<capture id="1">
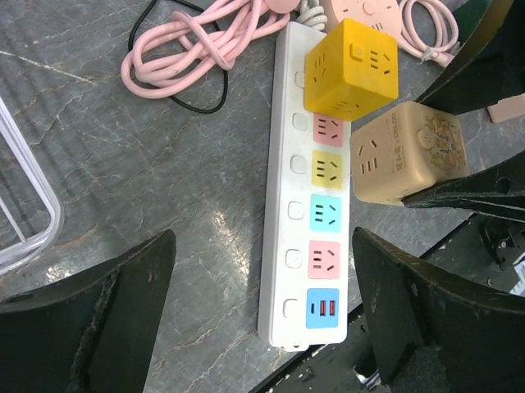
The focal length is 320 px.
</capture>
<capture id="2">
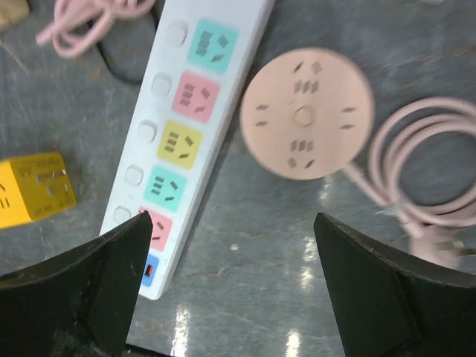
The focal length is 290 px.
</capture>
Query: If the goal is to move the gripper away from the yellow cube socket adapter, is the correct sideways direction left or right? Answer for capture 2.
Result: Right.
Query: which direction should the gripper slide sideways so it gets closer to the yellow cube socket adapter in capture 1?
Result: Right.
